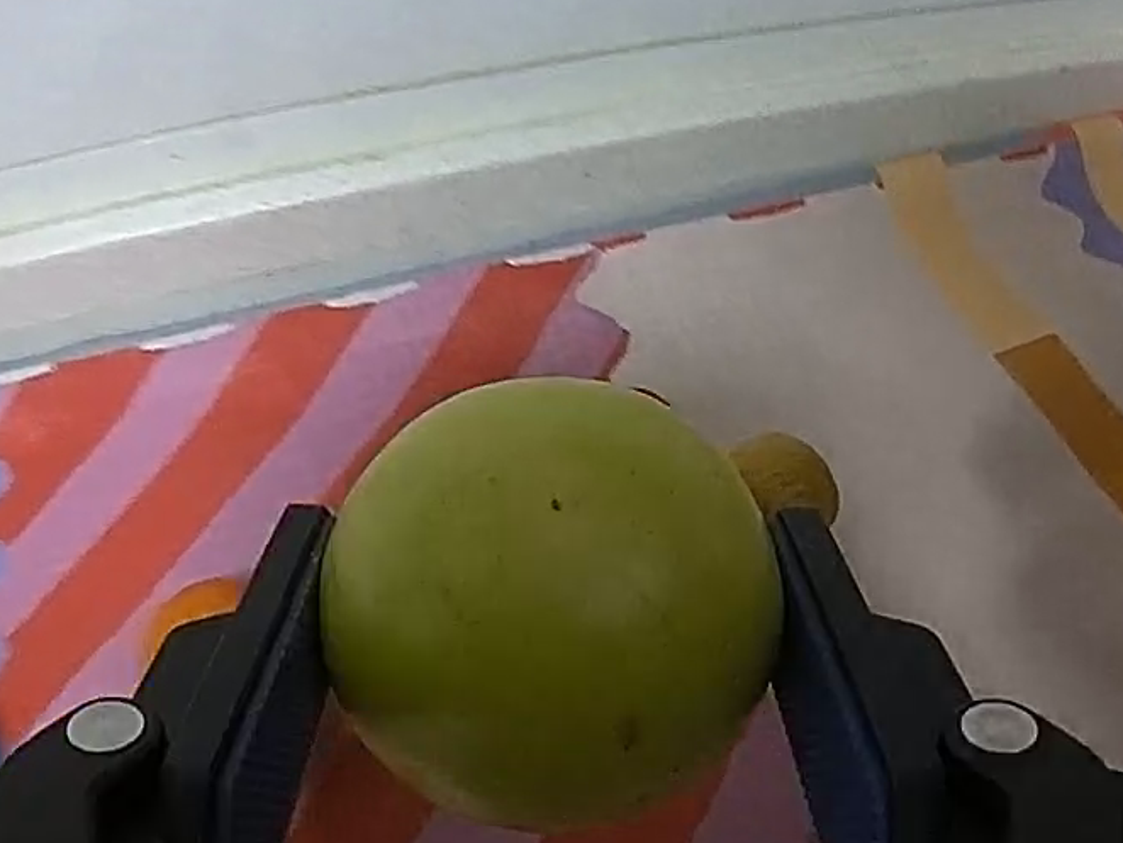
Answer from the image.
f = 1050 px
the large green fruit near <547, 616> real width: 4.5 centimetres
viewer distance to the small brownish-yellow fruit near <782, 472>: 22.3 centimetres
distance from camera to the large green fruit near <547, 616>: 8.9 centimetres
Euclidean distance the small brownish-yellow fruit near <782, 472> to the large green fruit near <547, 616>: 14.4 centimetres
